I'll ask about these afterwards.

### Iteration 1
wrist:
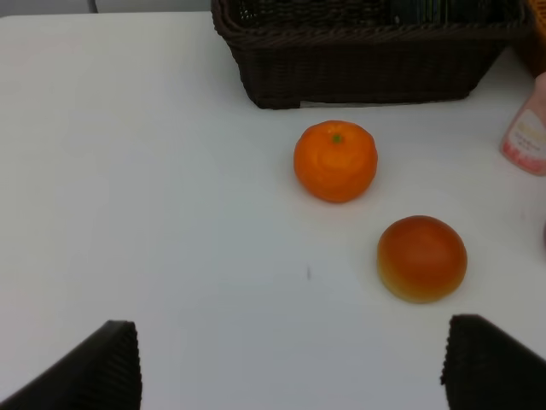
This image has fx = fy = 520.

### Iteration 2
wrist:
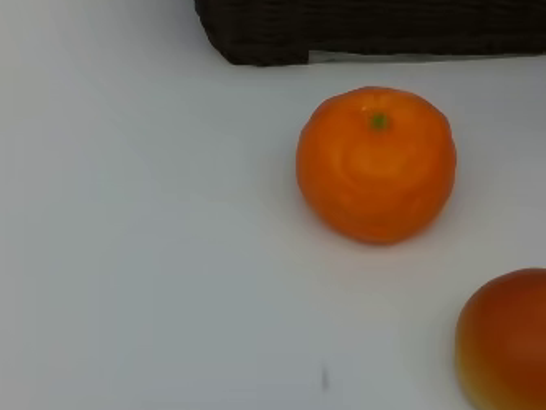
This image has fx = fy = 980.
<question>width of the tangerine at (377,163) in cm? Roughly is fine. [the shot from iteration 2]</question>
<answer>7 cm.</answer>
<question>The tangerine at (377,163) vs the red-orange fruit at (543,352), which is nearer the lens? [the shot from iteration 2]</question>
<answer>The red-orange fruit.</answer>
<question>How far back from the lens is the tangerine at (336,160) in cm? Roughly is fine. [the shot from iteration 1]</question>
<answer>41 cm.</answer>
